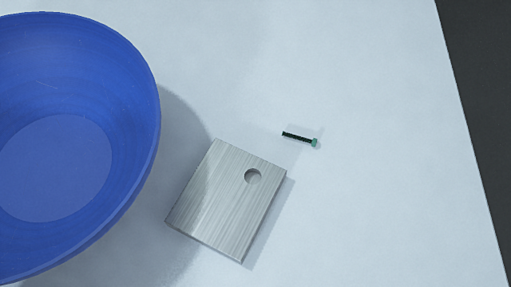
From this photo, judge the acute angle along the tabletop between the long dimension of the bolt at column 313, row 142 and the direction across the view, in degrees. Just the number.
18
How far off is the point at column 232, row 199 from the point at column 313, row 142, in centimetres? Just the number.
7
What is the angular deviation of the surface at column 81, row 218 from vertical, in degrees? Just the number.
55
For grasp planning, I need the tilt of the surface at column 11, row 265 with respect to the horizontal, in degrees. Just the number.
51
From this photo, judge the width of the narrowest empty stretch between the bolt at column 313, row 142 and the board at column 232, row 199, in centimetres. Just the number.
3
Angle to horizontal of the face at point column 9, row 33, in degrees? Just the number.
71
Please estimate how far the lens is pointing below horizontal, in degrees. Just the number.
64
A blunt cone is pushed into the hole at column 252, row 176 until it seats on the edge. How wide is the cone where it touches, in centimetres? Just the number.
1
